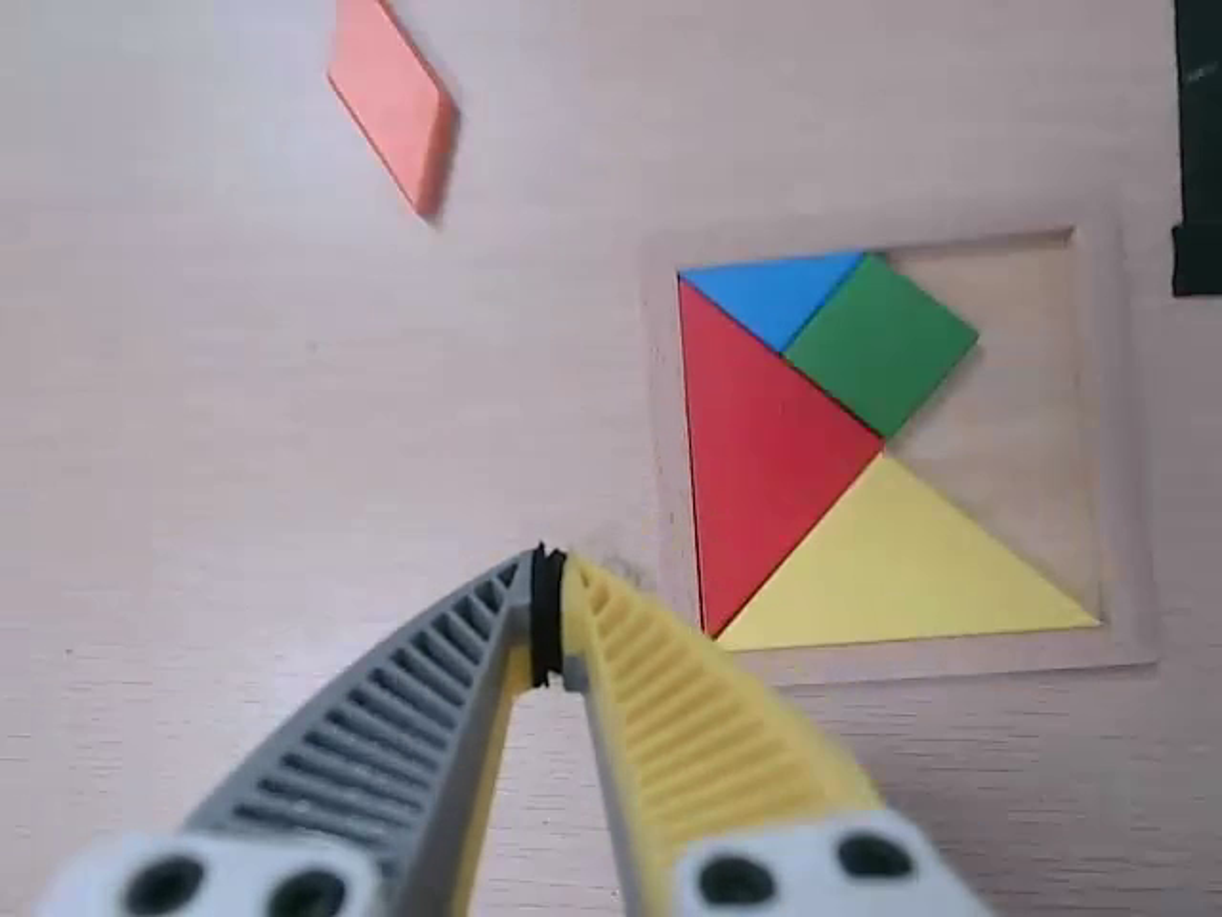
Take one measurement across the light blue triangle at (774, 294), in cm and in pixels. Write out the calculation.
Actual size ≈ 2.4 cm
Opposite edges: (771, 261), (781, 350)
Size in the image = √((781 − 771)² + (350 − 261)²) = 90 px
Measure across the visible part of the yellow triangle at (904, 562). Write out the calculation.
Actual size ≈ 4.6 cm
Opposite edges: (898, 461), (910, 639)
Size in the image = √((910 − 898)² + (639 − 461)²) = 178 px
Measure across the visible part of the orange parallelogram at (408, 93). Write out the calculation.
Actual size ≈ 2.7 cm
Opposite edges: (359, 127), (438, 74)
Size in the image = √((438 − 359)² + (127 − 74)²) = 95 px
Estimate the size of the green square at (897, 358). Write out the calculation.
Actual size ≈ 3.6 cm
Opposite edges: (827, 301), (937, 390)
Size in the image = √((937 − 827)² + (390 − 301)²) = 141 px
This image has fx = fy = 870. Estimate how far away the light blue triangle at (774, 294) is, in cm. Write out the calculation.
Depth = focal length × actual size ÷ size in the image = 870 × 2.4 ÷ 90 = 23.2 cm
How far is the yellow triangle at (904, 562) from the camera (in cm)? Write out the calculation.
Depth = focal length × actual size ÷ size in the image = 870 × 4.6 ÷ 178 = 22.5 cm
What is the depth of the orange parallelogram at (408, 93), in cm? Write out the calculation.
Depth = focal length × actual size ÷ size in the image = 870 × 2.7 ÷ 95 = 24.7 cm
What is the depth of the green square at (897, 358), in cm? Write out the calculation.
Depth = focal length × actual size ÷ size in the image = 870 × 3.6 ÷ 141 = 22.2 cm
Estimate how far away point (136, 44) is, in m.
0.27
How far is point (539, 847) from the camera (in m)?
0.24
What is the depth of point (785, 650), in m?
0.23
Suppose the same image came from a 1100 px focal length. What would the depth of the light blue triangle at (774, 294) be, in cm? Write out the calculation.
Depth = focal length × actual size ÷ size in the image = 1100 × 2.4 ÷ 90 = 29.3 cm
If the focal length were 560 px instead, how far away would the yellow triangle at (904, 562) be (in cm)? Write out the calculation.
Depth = focal length × actual size ÷ size in the image = 560 × 4.6 ÷ 178 = 14.5 cm
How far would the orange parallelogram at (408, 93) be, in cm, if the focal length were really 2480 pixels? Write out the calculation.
Depth = focal length × actual size ÷ size in the image = 2480 × 2.7 ÷ 95 = 70.5 cm
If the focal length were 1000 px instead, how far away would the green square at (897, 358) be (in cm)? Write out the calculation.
Depth = focal length × actual size ÷ size in the image = 1000 × 3.6 ÷ 141 = 25.5 cm
